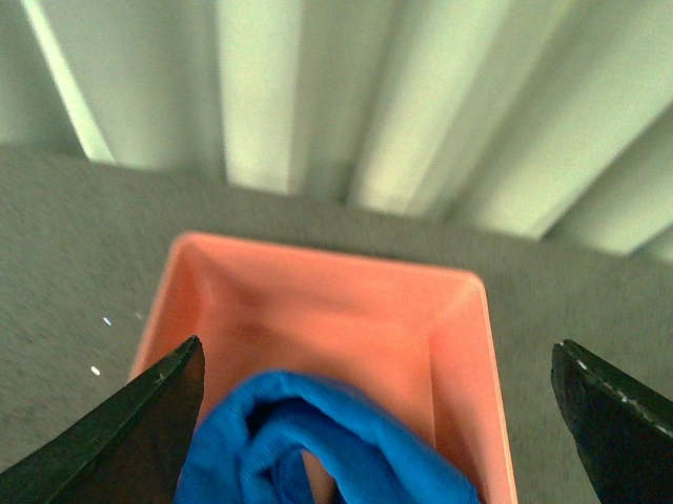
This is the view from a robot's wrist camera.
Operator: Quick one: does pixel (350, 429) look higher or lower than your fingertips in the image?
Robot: Lower
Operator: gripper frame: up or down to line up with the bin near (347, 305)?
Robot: Down
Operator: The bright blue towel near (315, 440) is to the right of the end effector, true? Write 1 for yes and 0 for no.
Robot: 0
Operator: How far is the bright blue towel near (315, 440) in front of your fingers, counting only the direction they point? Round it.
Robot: Around 4 inches
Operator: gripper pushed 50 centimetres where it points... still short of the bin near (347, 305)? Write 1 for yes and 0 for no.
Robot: 0
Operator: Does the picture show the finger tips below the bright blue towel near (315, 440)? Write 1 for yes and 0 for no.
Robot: 0
